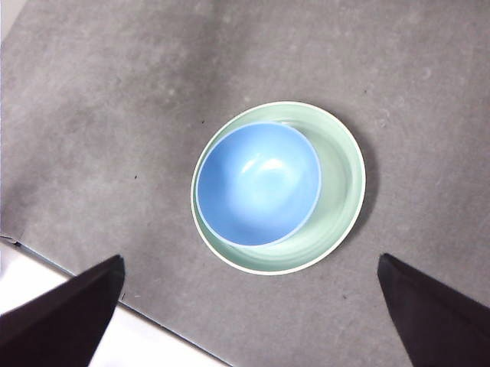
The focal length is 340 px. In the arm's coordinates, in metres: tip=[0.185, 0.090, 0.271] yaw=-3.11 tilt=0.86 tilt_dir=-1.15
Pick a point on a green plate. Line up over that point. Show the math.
Green plate: at (340, 180)
Spot straight below the gripper: (352, 307)
Offset right in the picture ≈ 0.002 m
Offset up in the picture ≈ 0.132 m
Picture right, in the arm's axes = (cos(yaw), sin(yaw)) = (cos(-3.11), sin(-3.11)) = (-1.000, -0.032)
Picture up, in the arm's axes = (-sin(yaw), cos(yaw)) = (0.032, -1.000)
Move = offset right × picture right + offset up × picture up = 0.002 × (-1.000, -0.032) + 0.132 × (0.032, -1.000) = (0.002, -0.132) m
Target = tip + move = (0.185, 0.090) + (0.002, -0.132) = (0.187, -0.042) m
Length of the move = √(0.002² + (-0.132)²) = 0.132 m
Lined up before moving (within 0.02 m)? 0.132 ≥ 0.02, so no
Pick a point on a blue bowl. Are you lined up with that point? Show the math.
Blue bowl: at (257, 183)
Spot straight below the gripper: (352, 307)
Offset right in the picture ≈ -0.094 m
Offset up in the picture ≈ 0.140 m
Picture right, in the arm's axes = (cos(yaw), sin(yaw)) = (cos(-3.11), sin(-3.11)) = (-1.000, -0.032)
Picture up, in the arm's axes = (-sin(yaw), cos(yaw)) = (0.032, -1.000)
Move = offset right × picture right + offset up × picture up = -0.094 × (-1.000, -0.032) + 0.140 × (0.032, -1.000) = (0.098, -0.137) m
Target = tip + move = (0.185, 0.090) + (0.098, -0.137) = (0.283, -0.047) m
Length of the move = √(0.098² + (-0.137)²) = 0.168 m
Lined up (within 0.02 m)? 0.168 ≥ 0.02, so no
